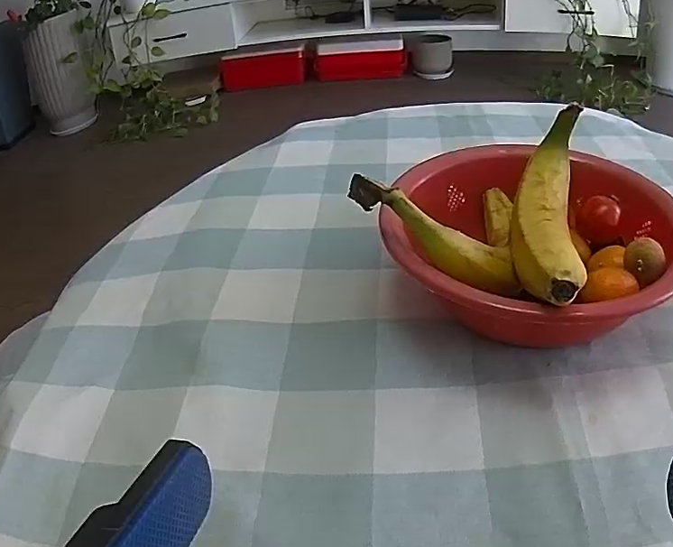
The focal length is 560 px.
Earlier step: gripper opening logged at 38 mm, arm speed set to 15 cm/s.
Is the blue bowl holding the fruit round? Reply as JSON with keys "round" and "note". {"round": true, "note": "the bowl is red, not blue"}
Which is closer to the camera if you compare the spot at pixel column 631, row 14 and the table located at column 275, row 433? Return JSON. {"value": "table located at column 275, row 433"}
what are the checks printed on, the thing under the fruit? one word Tablecloth
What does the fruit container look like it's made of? It looks like it's made of plastic.
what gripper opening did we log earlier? 38 mm
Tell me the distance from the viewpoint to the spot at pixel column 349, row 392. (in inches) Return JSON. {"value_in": 11.4}
